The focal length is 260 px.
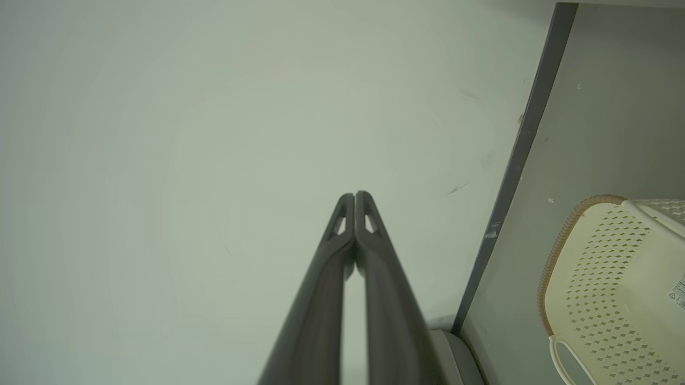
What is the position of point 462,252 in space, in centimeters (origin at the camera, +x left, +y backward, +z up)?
(-39.5, -88.0, -20.2)

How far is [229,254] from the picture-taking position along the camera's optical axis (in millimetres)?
697

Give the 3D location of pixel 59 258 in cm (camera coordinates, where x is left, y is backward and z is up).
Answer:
(68.4, -60.0, -15.9)

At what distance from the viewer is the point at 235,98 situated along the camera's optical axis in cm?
48.3

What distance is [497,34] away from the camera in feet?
1.569

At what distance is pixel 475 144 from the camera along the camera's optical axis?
623mm

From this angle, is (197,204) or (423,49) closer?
(423,49)

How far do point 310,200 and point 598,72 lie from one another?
0.606m

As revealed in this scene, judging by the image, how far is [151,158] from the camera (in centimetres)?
50.6

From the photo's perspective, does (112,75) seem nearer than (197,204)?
Yes

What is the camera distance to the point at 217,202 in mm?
599

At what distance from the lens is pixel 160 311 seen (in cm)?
77.4

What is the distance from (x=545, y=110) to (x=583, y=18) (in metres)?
0.176

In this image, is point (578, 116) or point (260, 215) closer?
point (578, 116)

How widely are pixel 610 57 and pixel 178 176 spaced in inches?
31.87

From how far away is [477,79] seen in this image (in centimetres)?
52.7

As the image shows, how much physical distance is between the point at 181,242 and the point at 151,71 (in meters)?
0.398

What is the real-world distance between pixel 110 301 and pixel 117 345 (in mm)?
250

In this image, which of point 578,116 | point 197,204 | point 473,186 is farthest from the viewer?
point 473,186

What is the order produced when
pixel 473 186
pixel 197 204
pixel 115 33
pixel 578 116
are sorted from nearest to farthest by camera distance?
pixel 115 33, pixel 578 116, pixel 197 204, pixel 473 186

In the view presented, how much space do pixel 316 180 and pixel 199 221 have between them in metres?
0.291

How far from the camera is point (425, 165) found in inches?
25.30

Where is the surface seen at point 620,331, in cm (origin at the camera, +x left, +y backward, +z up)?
(-45.5, -41.0, -23.0)
